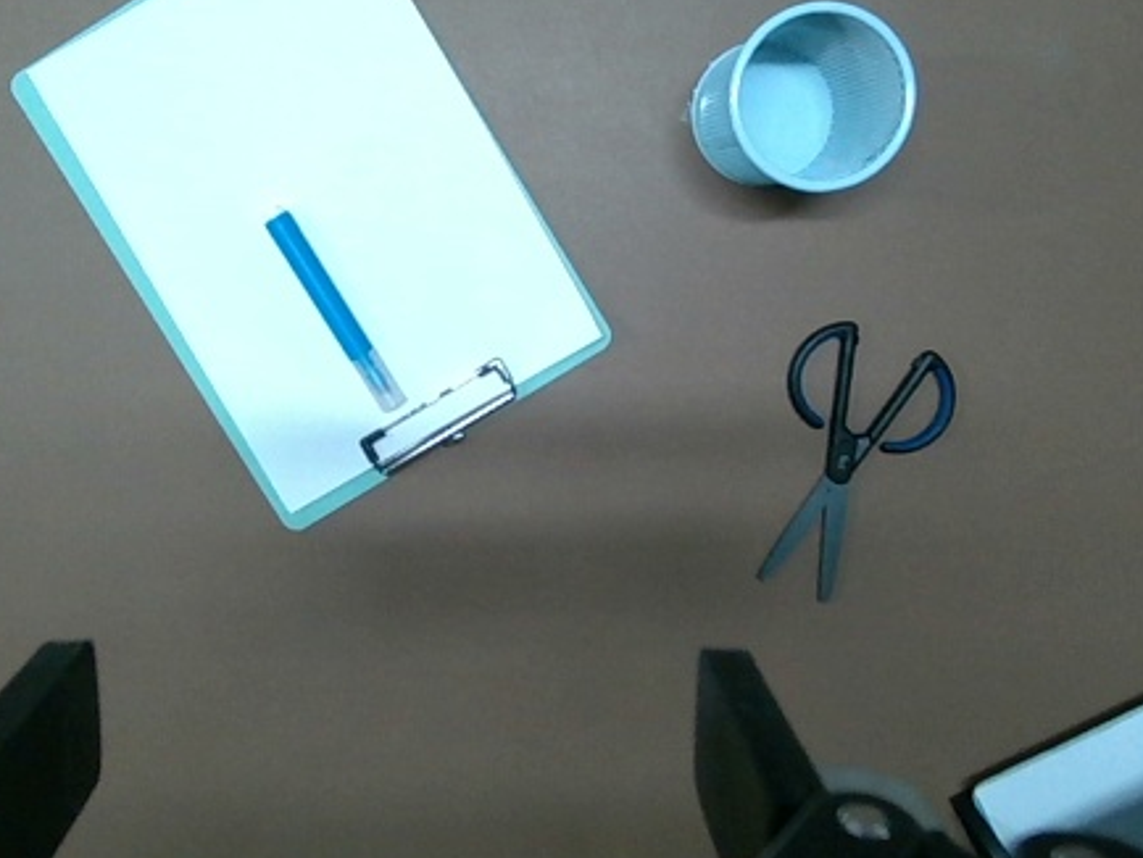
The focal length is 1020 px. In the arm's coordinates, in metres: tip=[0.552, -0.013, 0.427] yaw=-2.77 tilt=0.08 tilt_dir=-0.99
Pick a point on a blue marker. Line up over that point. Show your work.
Blue marker: pixel (285, 227)
Where the gripper would land: (461, 378)
Gap right in the picture ~ -0.097 m
Gap up in the picture ~ 0.088 m
Picture right, in the arm's axes = (cos(yaw), sin(yaw)) = (cos(-2.77), sin(-2.77)) = (-0.932, -0.363)
Picture up, in the arm's axes = (-sin(yaw), cos(yaw)) = (0.363, -0.932)
Move = gap right * picture right + gap up * picture up = -0.097 * (-0.932, -0.363) + 0.088 * (0.363, -0.932) = (0.122, -0.047) m
Target = tip + move = (0.552, -0.013) + (0.122, -0.047) = (0.674, -0.060) m
Length of the move = sqrt(0.122**2 + (-0.047)**2) = 0.131 m
Lined up to begin with (within 0.02 m)? 0.131 >= 0.02, so no
